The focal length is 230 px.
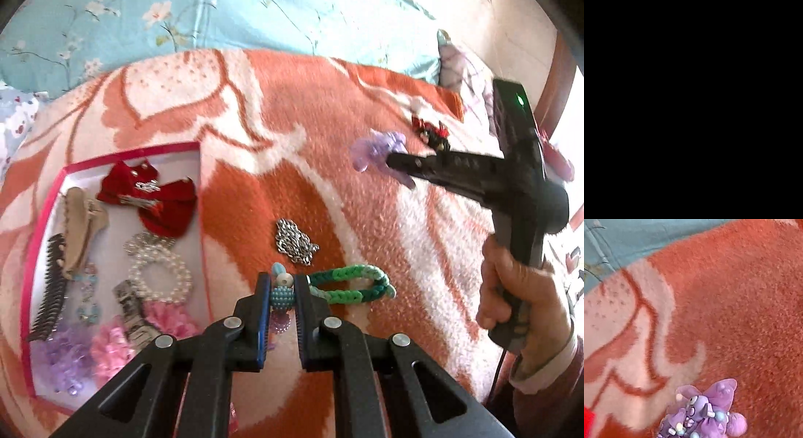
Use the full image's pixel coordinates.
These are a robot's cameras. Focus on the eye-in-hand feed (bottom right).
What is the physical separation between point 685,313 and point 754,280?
0.106 metres

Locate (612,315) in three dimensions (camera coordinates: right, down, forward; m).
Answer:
(-0.151, -0.029, 0.424)

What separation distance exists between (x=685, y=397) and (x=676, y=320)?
215 millimetres

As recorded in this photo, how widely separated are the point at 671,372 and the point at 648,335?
93mm

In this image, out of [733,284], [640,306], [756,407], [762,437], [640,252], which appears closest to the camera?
[762,437]

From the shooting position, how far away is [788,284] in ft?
0.823

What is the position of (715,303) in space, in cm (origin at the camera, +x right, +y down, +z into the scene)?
(2.8, -3.3, 30.7)

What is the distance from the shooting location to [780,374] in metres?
0.181

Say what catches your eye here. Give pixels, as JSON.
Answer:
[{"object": "purple hair tie", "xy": [701, 420]}]

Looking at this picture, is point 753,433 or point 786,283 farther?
point 786,283

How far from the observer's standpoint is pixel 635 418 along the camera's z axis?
26.0cm

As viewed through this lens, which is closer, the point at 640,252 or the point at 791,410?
the point at 791,410

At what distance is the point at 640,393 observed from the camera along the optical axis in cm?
28.7

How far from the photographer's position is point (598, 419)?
10.89 inches

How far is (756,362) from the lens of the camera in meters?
0.208

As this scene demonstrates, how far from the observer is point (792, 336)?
20.2cm

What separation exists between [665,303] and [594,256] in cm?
21.0

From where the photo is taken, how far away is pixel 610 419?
0.270 m
